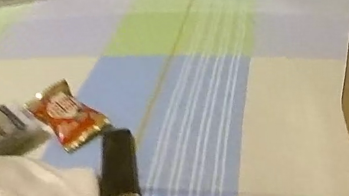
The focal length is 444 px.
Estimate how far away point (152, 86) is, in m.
0.390
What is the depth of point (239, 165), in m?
0.305
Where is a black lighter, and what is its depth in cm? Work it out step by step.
Location: (120, 179)
Edge pixels: (98, 179), (138, 174)
Size in pixels = √((138 − 98)² + (179 − 174)²) = 40 px
True size ≈ 2.7 cm
Depth = focal length × true size / size in pixels = 444 × 2.7 / 40 = 30.0 cm
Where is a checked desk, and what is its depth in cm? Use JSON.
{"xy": [193, 62], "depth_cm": 41.3}
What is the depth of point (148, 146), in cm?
33.4
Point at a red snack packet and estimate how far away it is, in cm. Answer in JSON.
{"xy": [66, 113], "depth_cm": 35.4}
